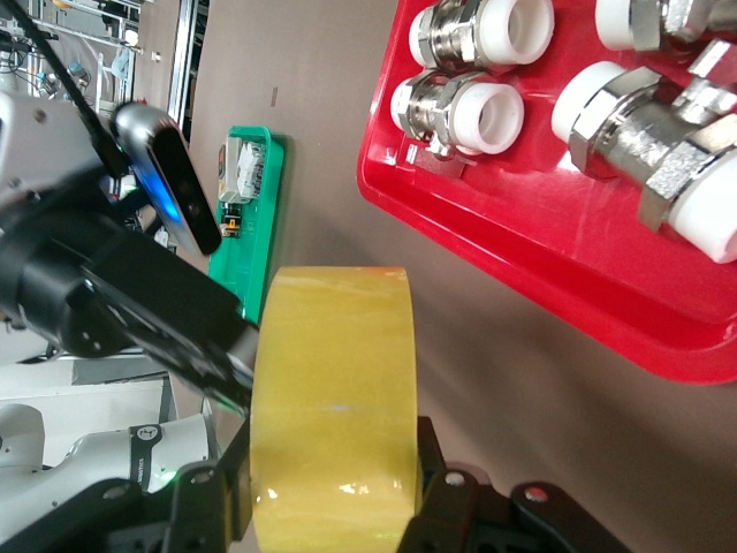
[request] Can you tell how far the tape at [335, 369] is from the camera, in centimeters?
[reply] approximately 13.2 cm
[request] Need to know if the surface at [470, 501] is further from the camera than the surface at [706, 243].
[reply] no
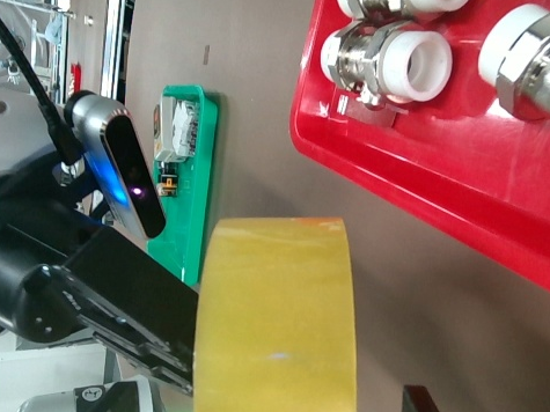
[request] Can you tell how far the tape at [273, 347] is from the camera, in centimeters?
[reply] approximately 14.0 cm
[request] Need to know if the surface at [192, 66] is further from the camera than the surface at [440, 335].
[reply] yes
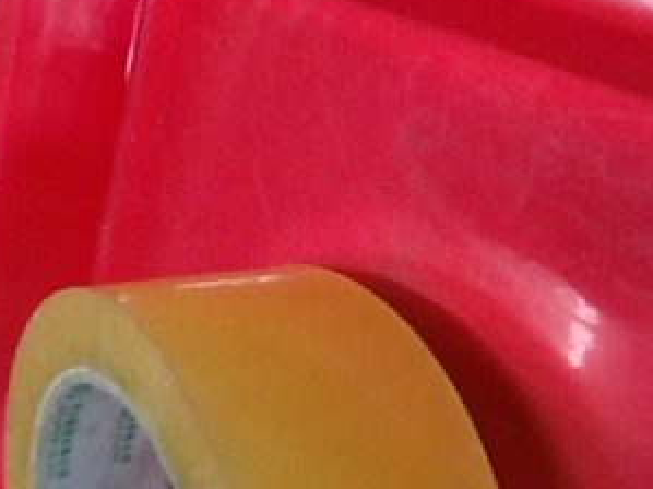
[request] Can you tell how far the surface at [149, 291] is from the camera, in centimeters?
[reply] approximately 14.3 cm
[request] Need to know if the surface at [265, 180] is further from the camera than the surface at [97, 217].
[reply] no
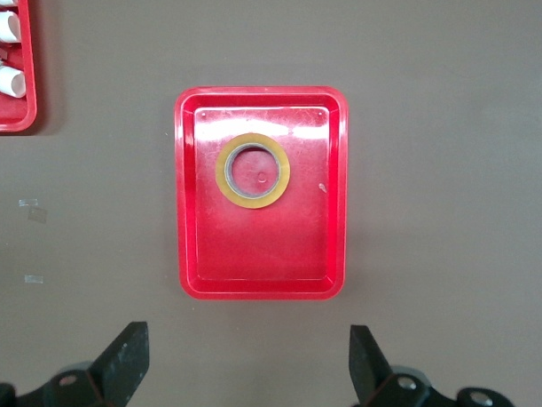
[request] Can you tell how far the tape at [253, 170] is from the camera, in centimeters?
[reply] approximately 56.0 cm
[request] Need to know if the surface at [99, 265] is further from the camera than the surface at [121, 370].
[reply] yes
